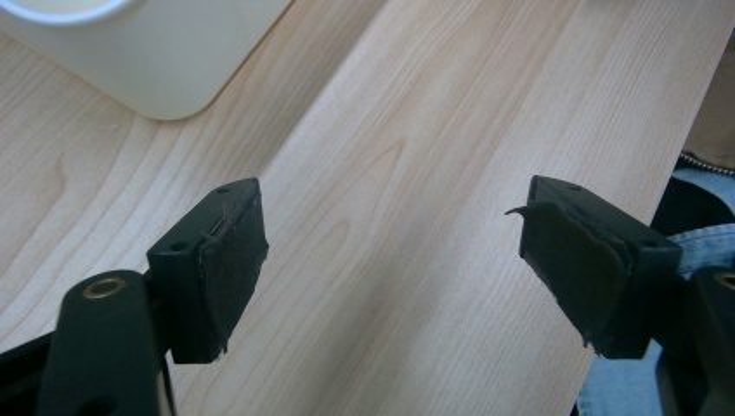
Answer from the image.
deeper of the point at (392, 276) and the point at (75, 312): the point at (392, 276)
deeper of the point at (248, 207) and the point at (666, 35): the point at (666, 35)
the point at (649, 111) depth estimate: 19.9 centimeters
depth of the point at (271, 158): 18.2 centimeters
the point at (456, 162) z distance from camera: 18.6 centimeters
